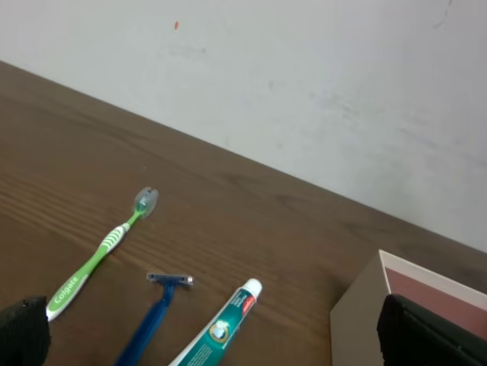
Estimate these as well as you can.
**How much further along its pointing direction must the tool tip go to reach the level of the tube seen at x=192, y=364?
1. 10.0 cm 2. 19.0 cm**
1.

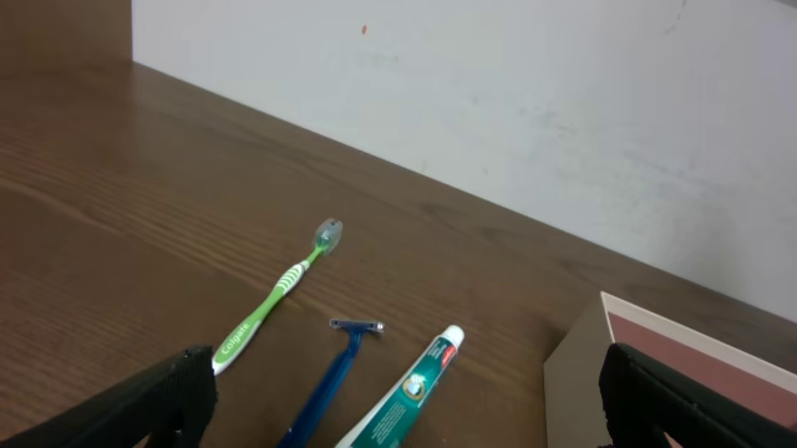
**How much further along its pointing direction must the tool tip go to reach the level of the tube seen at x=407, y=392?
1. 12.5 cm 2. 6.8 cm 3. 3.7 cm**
1.

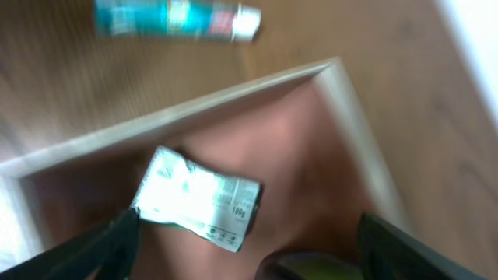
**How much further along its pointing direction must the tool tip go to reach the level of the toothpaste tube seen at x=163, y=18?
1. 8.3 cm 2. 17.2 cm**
2.

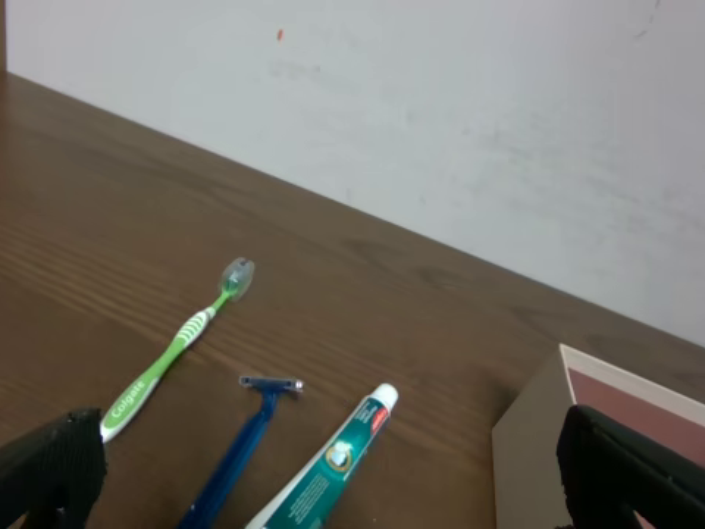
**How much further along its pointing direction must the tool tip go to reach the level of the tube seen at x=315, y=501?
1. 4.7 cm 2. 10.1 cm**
2.

